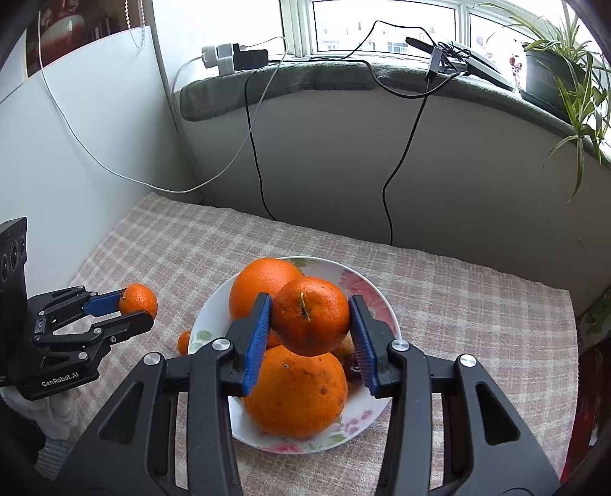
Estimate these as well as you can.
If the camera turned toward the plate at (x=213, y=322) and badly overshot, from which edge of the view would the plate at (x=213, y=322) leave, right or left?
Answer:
Right.
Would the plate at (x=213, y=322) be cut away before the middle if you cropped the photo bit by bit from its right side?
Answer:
No.
